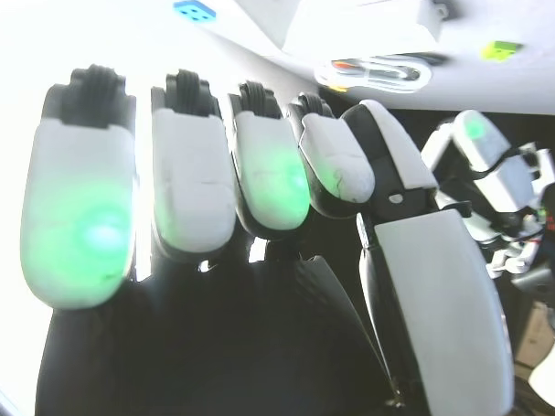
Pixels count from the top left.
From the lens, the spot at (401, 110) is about 822 mm away.
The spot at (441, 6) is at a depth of 317 mm.
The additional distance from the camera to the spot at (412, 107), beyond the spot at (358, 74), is 295 mm.
